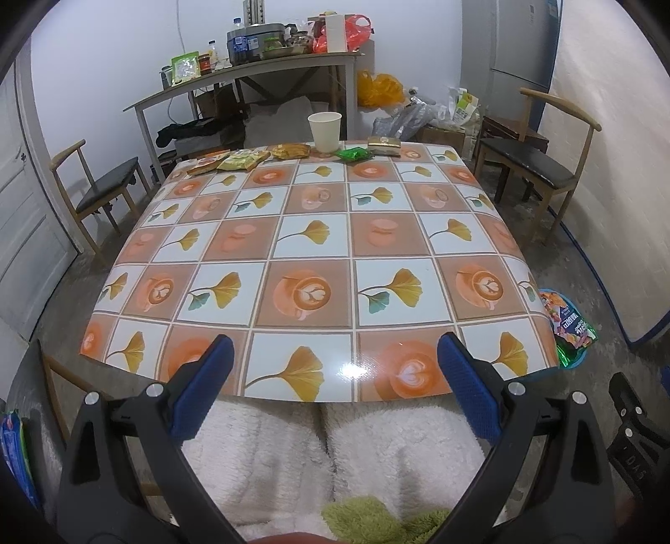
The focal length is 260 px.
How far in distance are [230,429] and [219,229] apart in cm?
28.6

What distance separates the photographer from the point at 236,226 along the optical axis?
0.366 meters

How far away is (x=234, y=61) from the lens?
30.11 inches

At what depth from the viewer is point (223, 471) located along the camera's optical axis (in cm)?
15.2

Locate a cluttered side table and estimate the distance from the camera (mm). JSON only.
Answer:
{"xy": [251, 71], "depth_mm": 776}

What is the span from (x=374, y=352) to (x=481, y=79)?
2041 millimetres

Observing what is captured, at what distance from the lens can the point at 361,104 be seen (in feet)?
5.174

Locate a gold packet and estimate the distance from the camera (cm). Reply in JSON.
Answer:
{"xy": [383, 145], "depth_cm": 51.7}

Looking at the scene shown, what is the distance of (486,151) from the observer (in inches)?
33.75

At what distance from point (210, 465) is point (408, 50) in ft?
8.273

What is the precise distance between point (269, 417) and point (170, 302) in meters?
0.183

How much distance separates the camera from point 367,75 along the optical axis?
1.475 meters

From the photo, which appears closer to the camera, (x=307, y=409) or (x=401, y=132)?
(x=307, y=409)

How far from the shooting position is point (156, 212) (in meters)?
0.427

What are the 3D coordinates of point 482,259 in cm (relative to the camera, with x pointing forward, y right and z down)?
(29.4, 18.8, -0.9)

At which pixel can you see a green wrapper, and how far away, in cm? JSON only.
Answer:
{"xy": [354, 153], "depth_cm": 48.5}

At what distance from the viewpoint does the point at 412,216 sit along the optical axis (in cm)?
36.2

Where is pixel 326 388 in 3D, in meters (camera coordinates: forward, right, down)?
(0.198, -0.007, 0.102)

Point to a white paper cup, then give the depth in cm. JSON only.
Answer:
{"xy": [324, 131], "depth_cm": 50.5}

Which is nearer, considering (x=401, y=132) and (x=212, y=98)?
(x=401, y=132)

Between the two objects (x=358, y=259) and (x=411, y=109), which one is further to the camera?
(x=411, y=109)
